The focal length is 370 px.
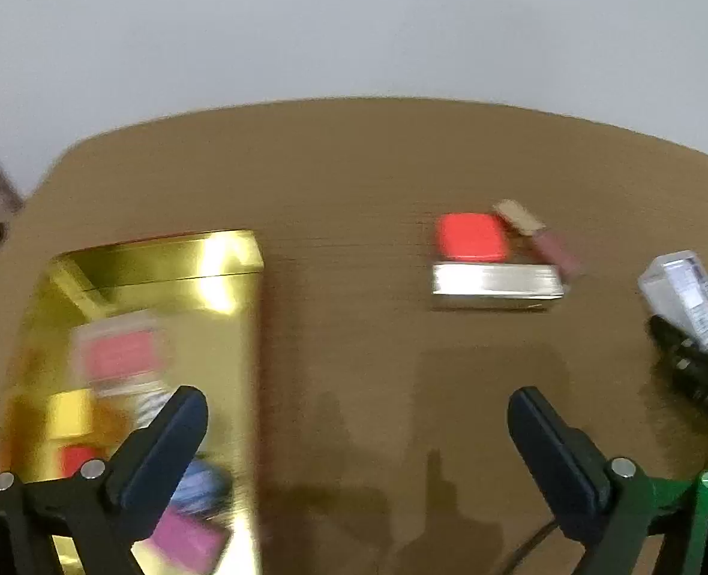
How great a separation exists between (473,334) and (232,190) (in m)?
0.25

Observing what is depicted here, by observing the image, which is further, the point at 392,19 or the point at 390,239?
the point at 392,19

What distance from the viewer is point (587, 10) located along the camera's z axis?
0.31 m

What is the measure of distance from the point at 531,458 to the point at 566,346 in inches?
7.08

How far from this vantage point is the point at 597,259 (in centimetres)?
27.4

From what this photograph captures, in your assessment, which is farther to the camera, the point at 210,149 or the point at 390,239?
the point at 210,149

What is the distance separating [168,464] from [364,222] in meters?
0.26

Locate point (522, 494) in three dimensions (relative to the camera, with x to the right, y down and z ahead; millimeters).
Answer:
(99, 123, 178)

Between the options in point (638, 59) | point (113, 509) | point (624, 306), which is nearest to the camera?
point (113, 509)

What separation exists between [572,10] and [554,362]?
0.45m

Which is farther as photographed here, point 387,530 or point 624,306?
point 624,306

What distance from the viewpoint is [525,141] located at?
1.278ft

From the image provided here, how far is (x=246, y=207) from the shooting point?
320mm

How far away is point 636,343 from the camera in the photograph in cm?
22.6

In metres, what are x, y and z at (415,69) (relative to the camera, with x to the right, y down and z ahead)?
(0.080, -0.285, 0.417)

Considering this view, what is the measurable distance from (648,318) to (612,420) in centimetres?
10.3

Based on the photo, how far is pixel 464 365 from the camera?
22.9 centimetres

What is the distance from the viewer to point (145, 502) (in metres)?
0.06

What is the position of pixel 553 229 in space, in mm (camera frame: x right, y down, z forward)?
(180, -52, 296)

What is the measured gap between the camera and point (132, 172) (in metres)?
0.37

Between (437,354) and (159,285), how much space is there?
0.21 meters

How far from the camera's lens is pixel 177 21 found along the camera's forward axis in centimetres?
33.5

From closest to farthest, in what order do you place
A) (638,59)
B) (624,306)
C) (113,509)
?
(113,509) → (624,306) → (638,59)
